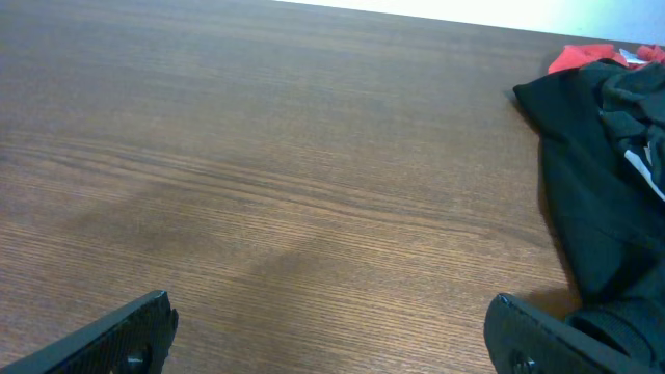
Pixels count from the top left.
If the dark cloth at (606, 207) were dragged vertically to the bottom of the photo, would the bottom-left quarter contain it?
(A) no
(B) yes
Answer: (A)
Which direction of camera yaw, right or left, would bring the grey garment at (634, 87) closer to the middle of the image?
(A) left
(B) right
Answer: (B)
